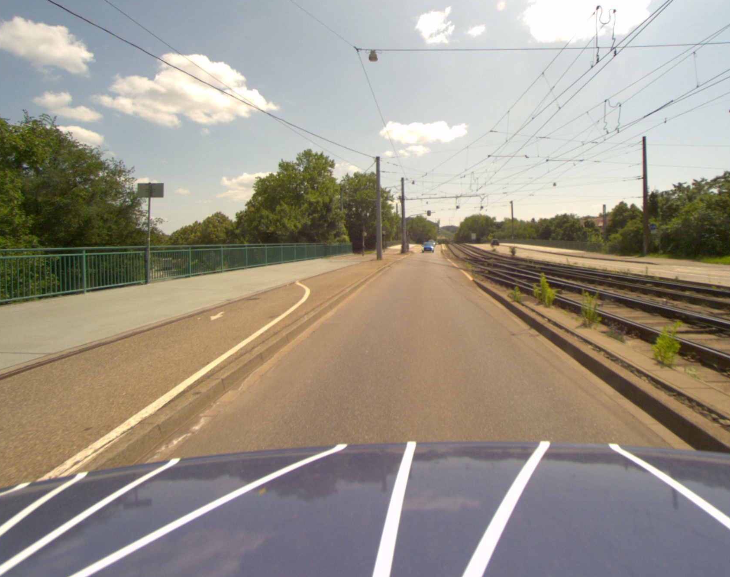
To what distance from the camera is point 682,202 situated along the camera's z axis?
3387 centimetres

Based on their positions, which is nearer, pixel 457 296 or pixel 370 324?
pixel 370 324

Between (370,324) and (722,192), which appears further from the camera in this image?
(722,192)

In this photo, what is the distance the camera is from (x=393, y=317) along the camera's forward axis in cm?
875

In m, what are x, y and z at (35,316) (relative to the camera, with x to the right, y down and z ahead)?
(-7.18, 0.54, 9.85)

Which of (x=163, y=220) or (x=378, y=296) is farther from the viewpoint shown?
(x=163, y=220)

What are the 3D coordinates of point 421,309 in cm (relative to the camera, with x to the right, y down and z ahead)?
(143, 48, 964)

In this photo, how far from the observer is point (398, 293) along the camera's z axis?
1277 centimetres

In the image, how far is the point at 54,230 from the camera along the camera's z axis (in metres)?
36.3

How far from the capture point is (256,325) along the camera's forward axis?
804 centimetres

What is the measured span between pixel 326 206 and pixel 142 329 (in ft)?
94.0

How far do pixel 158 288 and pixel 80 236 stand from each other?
99.1 ft

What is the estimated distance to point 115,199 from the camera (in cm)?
3929

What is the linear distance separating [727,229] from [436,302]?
109 feet

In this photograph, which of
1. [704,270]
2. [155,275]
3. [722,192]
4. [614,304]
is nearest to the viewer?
[614,304]

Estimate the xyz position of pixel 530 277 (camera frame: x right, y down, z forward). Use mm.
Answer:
(7174, -458, 16191)

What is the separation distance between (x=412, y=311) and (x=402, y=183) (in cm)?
4564

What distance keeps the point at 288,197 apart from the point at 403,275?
3845 centimetres

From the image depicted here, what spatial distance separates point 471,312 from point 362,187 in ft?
208

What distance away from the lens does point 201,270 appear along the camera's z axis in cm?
1780

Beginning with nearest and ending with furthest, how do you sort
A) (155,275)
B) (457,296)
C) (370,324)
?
1. (370,324)
2. (457,296)
3. (155,275)

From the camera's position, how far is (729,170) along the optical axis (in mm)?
30432

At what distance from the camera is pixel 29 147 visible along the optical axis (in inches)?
367
